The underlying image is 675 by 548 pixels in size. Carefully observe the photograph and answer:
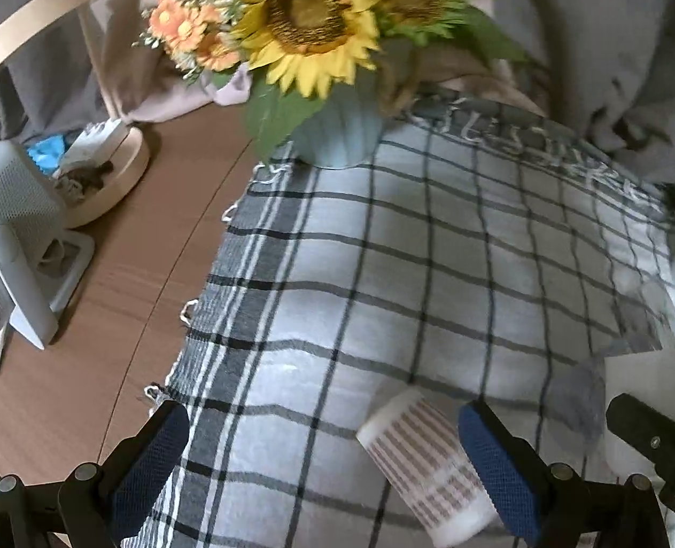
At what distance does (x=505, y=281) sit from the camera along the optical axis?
278mm

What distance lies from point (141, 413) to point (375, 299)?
22.1cm

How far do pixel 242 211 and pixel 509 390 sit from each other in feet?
0.97

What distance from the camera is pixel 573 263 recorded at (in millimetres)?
290

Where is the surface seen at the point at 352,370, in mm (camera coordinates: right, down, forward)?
(12, 72, 237)

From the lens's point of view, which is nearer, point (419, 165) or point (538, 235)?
point (538, 235)

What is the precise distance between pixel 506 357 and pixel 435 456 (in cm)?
12.6

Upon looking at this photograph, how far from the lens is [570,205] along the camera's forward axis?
1.094ft

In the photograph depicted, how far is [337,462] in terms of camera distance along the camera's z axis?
0.667 feet

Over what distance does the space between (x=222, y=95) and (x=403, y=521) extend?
564 mm

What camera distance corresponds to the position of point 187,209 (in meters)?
0.33

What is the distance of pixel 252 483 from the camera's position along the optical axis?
7.64 inches

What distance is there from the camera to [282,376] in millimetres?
235

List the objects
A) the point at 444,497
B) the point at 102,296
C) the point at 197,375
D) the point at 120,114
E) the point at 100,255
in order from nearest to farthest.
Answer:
the point at 444,497, the point at 197,375, the point at 102,296, the point at 100,255, the point at 120,114

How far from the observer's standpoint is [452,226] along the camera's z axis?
1.016 feet

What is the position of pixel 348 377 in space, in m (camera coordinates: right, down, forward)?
(0.008, 0.077, 0.235)

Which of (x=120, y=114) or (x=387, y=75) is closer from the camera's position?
(x=387, y=75)

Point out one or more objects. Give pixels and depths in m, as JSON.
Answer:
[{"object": "round wooden tray", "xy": [117, 175], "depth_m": 0.325}]
